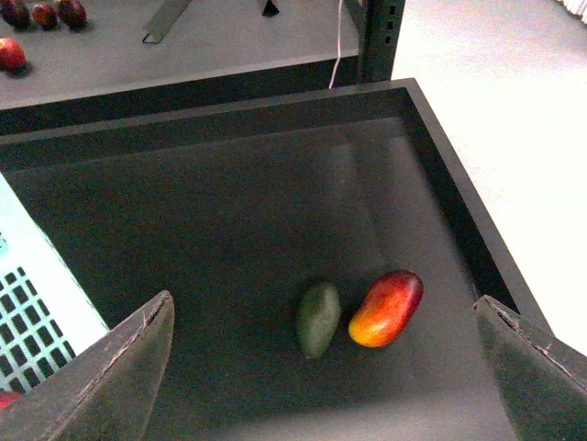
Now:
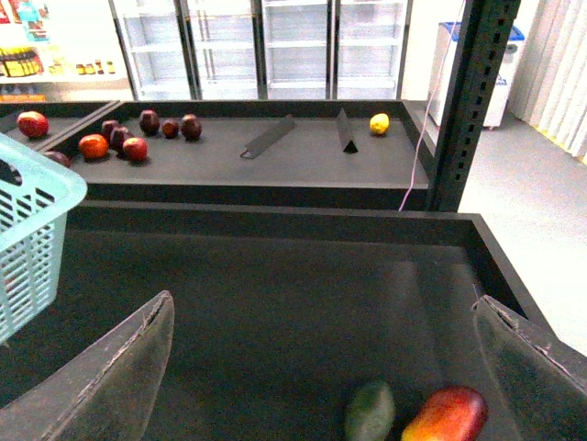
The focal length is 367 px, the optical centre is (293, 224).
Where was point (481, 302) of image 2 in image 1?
on the gripper
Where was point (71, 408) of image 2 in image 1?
on the gripper
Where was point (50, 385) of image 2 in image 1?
on the gripper
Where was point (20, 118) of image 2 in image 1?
out of view
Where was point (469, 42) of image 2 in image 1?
out of view
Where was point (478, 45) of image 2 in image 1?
out of view
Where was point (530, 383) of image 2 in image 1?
on the gripper
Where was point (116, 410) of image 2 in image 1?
on the gripper
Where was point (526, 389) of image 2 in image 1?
on the gripper
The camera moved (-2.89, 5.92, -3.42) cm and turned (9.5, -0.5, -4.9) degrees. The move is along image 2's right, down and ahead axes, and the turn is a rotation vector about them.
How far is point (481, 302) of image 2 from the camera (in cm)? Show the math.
In image 1: it moves with the camera, so can't triangulate
Estimated depth ~ 9.8 cm
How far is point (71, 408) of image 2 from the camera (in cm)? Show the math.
In image 1: it moves with the camera, so can't triangulate
Estimated depth ~ 6.1 cm
